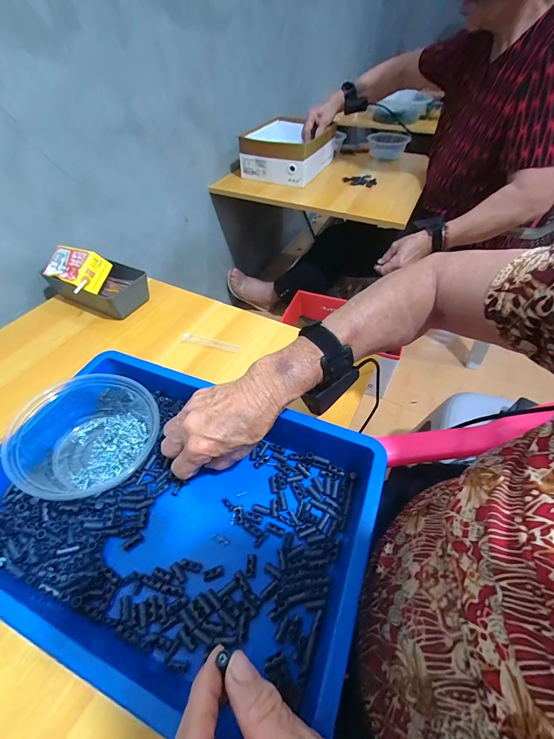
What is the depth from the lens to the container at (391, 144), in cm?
113.3
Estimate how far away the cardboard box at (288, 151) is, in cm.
103.3
